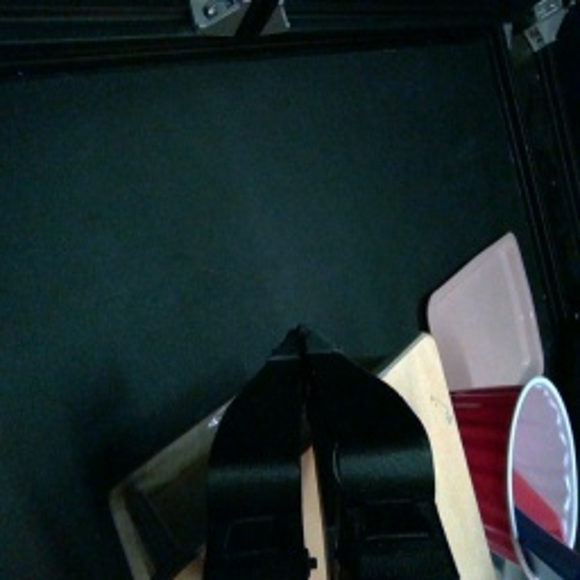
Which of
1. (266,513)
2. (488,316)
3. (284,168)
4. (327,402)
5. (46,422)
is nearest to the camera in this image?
(266,513)

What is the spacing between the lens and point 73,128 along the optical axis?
0.635 ft

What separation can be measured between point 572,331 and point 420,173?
31.8 centimetres

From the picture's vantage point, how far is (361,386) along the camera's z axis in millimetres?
95

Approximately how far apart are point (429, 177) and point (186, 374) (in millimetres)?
285

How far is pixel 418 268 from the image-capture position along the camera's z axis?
0.34 metres

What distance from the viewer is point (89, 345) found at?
0.19m

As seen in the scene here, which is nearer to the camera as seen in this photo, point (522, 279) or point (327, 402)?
point (327, 402)

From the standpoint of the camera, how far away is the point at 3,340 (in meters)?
0.17

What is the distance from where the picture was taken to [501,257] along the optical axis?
0.43 metres

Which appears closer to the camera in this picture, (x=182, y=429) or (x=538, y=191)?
(x=182, y=429)

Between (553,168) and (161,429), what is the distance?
0.59 m

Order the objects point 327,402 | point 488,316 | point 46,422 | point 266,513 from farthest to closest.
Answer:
point 488,316, point 46,422, point 327,402, point 266,513

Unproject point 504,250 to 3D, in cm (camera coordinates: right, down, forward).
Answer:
(26.4, -3.8, 43.3)

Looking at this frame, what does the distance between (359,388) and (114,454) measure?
158 millimetres

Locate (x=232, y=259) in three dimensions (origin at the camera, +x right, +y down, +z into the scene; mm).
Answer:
(-39, -16, 238)

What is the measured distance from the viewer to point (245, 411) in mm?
87

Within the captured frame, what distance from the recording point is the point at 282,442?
7.6 cm

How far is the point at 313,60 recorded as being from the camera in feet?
0.96

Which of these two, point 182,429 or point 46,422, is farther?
point 182,429

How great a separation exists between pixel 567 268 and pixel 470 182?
0.24 meters

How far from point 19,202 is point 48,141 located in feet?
0.10

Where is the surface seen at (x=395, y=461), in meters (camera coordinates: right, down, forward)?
(0.021, 0.026, 0.072)
